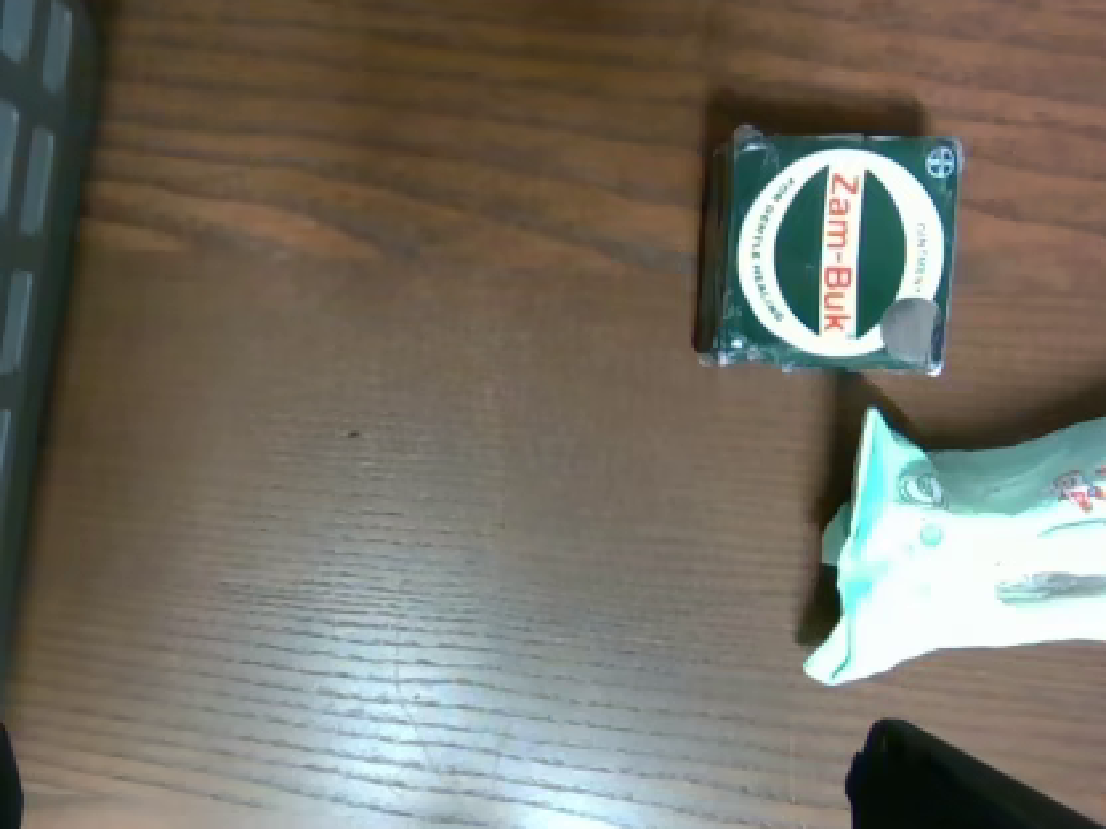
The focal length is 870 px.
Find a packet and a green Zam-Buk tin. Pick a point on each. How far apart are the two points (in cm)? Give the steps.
Packet: pixel (1072, 535), depth: about 22.5 cm
Green Zam-Buk tin: pixel (830, 221), depth: about 23.3 cm
Gap across the image: about 10.4 cm
Depth gap = 23.3 - 22.5 = 0.8 cm
Total distance = sqrt(gap across the image^2 + depth gap^2) = sqrt(10.4^2 + 0.8^2) = 10.4 cm
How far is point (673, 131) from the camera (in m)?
0.256
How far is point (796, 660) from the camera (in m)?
0.269
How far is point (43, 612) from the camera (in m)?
0.283
